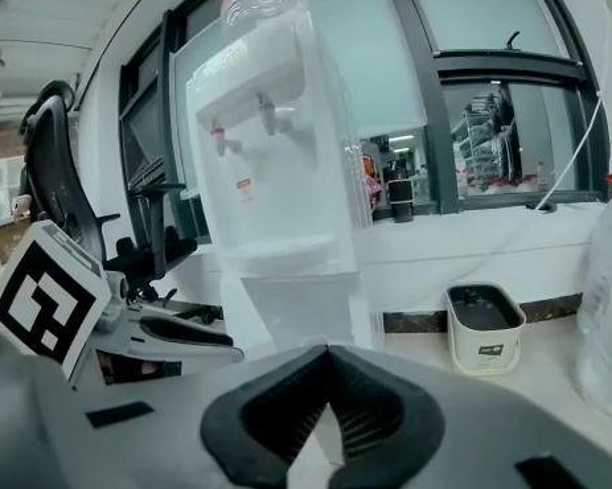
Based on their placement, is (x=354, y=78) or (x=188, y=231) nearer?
(x=354, y=78)

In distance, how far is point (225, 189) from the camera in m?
0.39

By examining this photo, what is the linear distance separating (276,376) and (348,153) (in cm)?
32.5

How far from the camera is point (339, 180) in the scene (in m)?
0.27

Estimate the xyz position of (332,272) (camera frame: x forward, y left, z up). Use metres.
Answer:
(0.307, -0.041, -0.045)

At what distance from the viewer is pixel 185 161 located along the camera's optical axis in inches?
51.47

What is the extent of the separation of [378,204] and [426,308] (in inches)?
18.87

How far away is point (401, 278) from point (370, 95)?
2.661ft

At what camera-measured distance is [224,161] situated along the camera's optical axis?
37.3 cm

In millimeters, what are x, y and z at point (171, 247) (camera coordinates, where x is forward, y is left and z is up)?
(756, 556, -13)

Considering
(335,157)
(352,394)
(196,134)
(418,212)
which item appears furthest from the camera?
(418,212)

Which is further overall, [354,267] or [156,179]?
[156,179]

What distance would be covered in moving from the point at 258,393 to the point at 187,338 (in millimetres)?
161

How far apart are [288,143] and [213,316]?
103.4cm

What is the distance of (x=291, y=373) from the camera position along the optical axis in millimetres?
80

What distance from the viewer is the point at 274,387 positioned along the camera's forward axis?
0.228 ft

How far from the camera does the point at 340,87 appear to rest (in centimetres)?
32.2

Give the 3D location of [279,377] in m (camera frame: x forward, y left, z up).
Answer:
(0.076, 0.012, -0.056)

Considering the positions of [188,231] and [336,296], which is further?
[188,231]

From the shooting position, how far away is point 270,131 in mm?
275

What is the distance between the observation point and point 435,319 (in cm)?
55.9

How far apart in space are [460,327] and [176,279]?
1352 mm

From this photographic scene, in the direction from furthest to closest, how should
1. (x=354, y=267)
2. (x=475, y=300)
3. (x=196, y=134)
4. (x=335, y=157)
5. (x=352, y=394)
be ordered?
(x=475, y=300)
(x=196, y=134)
(x=354, y=267)
(x=335, y=157)
(x=352, y=394)
